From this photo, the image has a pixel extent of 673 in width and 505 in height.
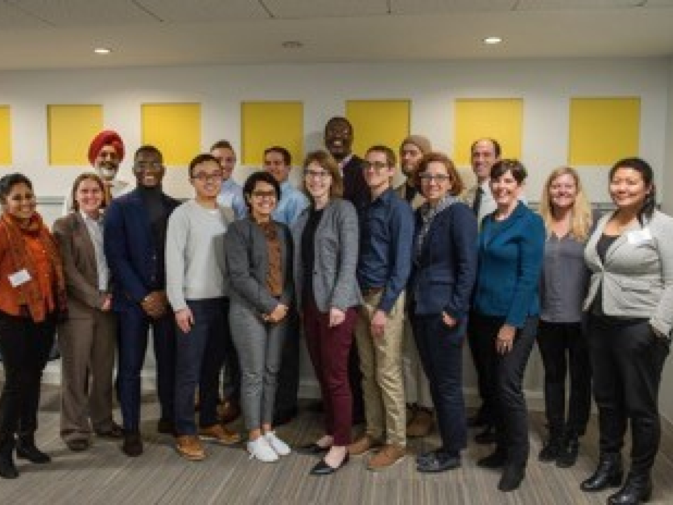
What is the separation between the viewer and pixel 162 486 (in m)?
3.04

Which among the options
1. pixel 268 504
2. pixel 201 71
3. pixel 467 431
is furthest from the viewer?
pixel 201 71

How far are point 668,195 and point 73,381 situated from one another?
12.8 ft

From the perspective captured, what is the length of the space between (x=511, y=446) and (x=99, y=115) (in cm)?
371

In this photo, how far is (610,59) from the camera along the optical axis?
4251 mm

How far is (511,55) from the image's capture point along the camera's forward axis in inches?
165

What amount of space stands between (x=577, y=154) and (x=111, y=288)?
3.21 m

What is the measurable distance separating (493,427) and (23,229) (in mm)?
2829

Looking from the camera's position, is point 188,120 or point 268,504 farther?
point 188,120

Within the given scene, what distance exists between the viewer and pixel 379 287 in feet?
10.3

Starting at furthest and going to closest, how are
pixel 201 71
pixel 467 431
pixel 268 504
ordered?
pixel 201 71 > pixel 467 431 > pixel 268 504

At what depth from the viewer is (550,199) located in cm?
320

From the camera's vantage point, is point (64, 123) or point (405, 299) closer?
point (405, 299)

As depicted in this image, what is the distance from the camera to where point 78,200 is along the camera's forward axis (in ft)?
11.1

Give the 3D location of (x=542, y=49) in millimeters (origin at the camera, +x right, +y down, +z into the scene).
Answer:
(1326, -1309, 3991)

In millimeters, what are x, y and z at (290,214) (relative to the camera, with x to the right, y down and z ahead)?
(-291, -238, 3876)

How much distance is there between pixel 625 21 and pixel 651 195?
113 centimetres

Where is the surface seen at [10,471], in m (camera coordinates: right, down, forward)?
(-1.65, 1.10, 3.10)

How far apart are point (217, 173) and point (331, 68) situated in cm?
160

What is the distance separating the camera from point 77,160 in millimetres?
4740

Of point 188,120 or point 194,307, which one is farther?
point 188,120

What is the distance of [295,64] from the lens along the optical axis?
4481mm

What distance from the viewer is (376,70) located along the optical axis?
442 centimetres
